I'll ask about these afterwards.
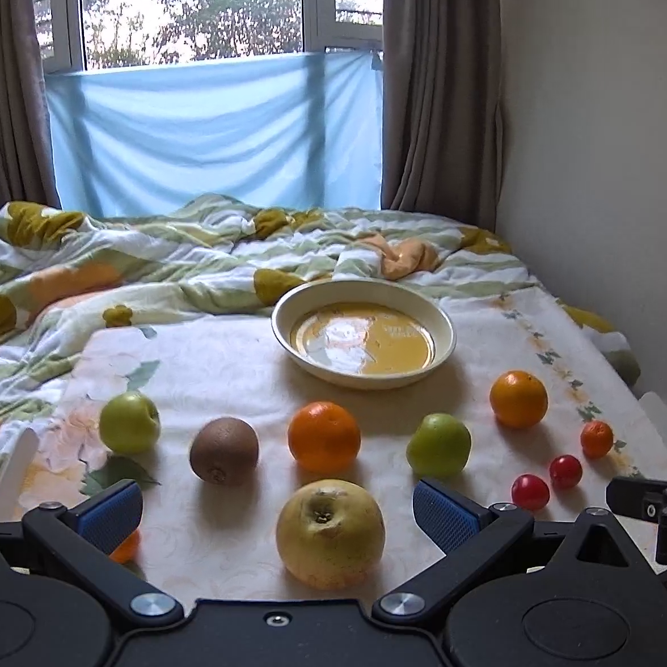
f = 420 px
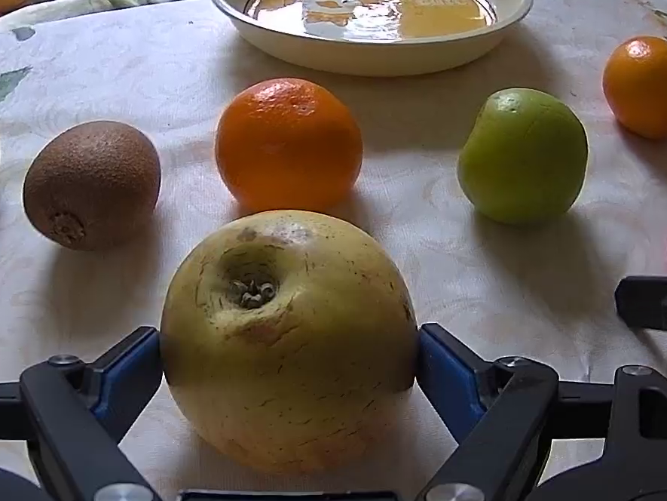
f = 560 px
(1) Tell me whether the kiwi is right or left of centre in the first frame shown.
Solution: left
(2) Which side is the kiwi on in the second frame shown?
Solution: left
